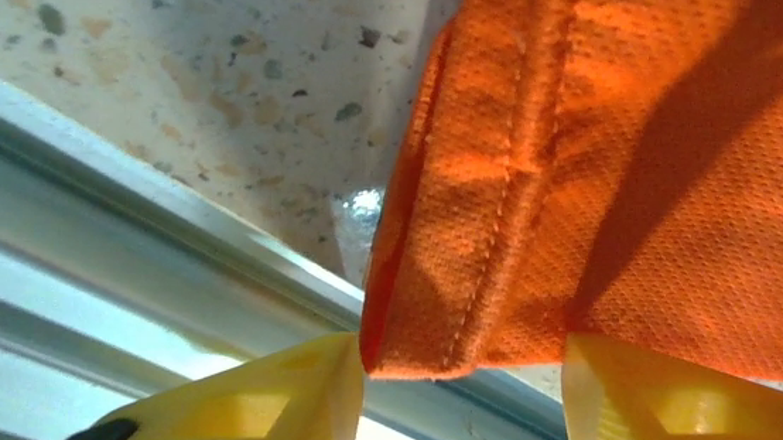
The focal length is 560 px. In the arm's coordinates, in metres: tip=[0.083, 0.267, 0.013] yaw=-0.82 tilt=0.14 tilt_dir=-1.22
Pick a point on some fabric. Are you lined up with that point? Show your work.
Fabric: pixel (652, 157)
Where the gripper would land: (462, 361)
Offset right in the picture ≈ 0.029 m
Offset up in the picture ≈ 0.034 m
Picture right, in the arm's axes = (cos(yaw), sin(yaw)) = (cos(-0.82), sin(-0.82)) = (0.682, -0.731)
Picture up, in the arm's axes = (-sin(yaw), cos(yaw)) = (0.731, 0.682)
Move = offset right × picture right + offset up × picture up = 0.029 × (0.682, -0.731) + 0.034 × (0.731, 0.682) = (0.045, 0.002) m
New position = tip + move = (0.083, 0.267) + (0.045, 0.002) = (0.128, 0.269) m
Length of the move = √(0.045² + 0.002²) = 0.045 m
Lined up (within 0.02 m)? 0.045 ≥ 0.02, so no
